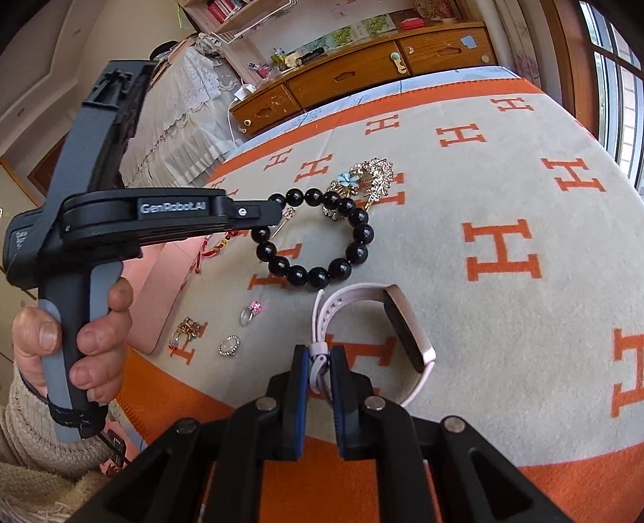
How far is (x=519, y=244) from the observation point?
0.125 meters

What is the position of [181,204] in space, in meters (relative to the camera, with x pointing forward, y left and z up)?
(0.104, 0.062, 0.027)

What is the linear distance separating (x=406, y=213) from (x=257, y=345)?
146mm

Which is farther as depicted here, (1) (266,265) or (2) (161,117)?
(2) (161,117)

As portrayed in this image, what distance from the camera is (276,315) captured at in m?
0.187

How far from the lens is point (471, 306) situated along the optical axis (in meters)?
0.121

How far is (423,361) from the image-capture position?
0.103 m

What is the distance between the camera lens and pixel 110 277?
10.6cm

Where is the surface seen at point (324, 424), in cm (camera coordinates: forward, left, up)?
(12.0, -0.1, -8.7)

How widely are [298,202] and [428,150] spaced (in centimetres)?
13.5

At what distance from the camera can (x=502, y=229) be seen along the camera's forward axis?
0.449 feet

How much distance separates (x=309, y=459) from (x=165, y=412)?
0.161 meters

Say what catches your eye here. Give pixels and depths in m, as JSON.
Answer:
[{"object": "small gold earring", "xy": [184, 331], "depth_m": 0.238}, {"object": "pink smartwatch", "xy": [403, 327], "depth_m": 0.118}]

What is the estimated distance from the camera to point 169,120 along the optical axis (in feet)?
4.006

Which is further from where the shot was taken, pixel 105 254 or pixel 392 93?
pixel 392 93

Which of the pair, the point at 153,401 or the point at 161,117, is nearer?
the point at 153,401

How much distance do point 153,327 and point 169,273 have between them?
0.235ft

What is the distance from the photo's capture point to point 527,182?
5.72 inches
